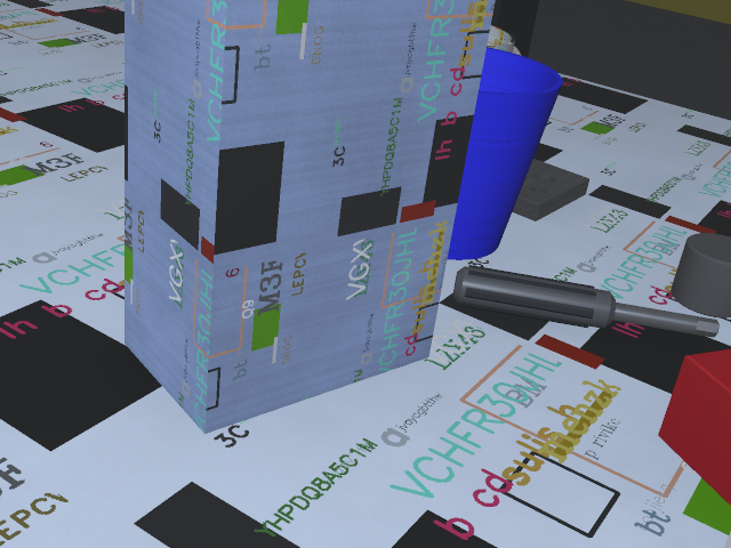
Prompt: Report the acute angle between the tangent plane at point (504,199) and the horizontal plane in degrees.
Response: 81

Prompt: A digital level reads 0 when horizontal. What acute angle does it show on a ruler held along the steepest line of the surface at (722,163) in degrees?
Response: 0

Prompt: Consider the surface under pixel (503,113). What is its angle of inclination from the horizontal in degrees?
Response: 82

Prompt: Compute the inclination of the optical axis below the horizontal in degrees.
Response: 28

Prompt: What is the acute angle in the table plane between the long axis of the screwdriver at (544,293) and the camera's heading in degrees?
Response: 86

